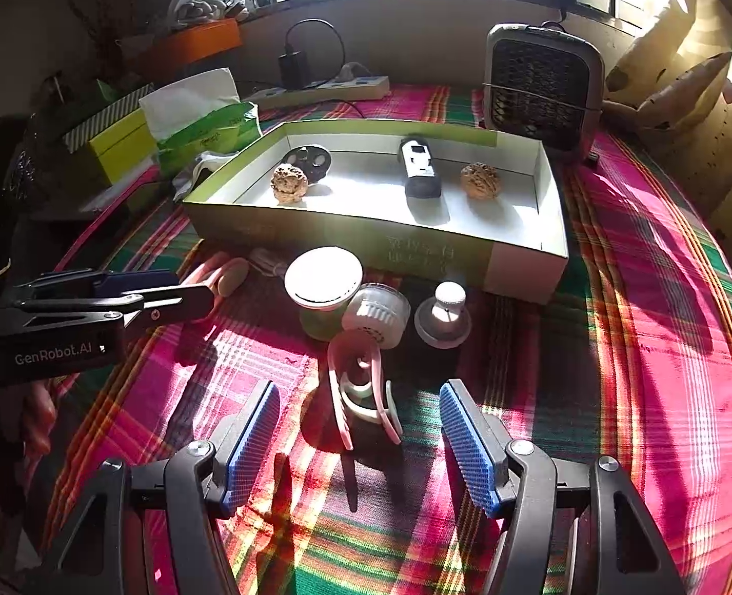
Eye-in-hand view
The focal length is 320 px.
nearer the camera, the point at (231,120) or the point at (303,569) - the point at (303,569)
depth to the point at (581,475) - 6.1 cm
range the point at (303,569) to the point at (581,475) - 10.1 cm
more distant of the point at (272,203) / the point at (475,438) - the point at (272,203)
camera depth of the point at (146,264) - 21.3 cm
the point at (291,261) depth (from camera) - 18.0 cm
the point at (475,438) → the point at (231,120) length - 40.2 cm
